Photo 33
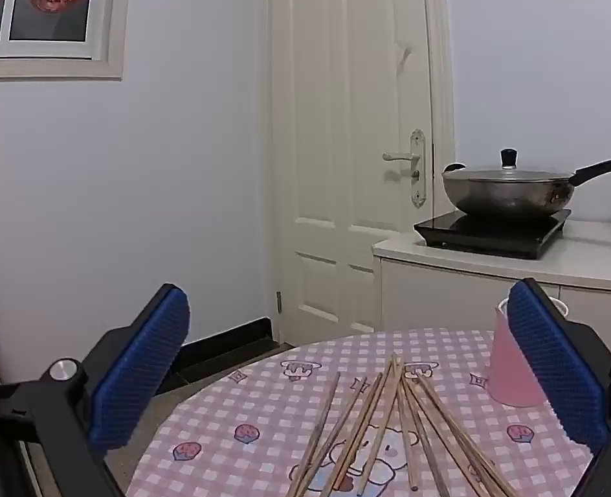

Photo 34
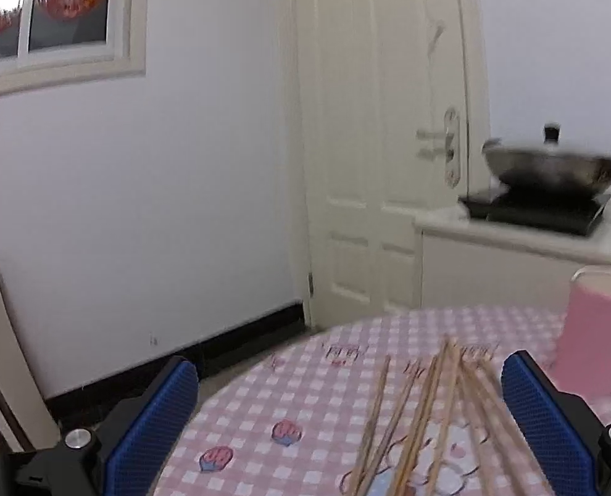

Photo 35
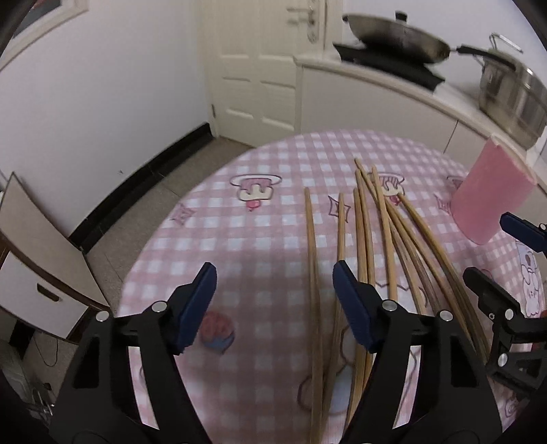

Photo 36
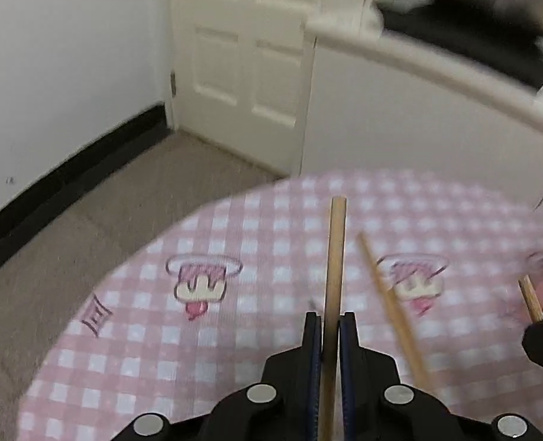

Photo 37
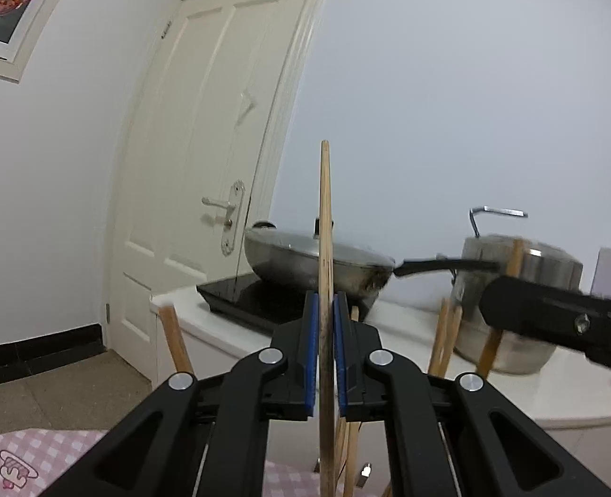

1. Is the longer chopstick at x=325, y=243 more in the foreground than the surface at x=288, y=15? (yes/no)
yes
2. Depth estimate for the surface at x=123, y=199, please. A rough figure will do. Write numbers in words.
one hundred twenty centimetres
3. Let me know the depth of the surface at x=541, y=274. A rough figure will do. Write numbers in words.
thirty-seven centimetres
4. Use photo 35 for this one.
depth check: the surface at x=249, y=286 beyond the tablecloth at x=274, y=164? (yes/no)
no
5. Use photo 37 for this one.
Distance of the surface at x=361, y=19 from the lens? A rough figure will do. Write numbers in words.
seventy-seven centimetres
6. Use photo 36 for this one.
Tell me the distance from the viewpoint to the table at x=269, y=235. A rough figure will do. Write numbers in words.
twenty-eight centimetres
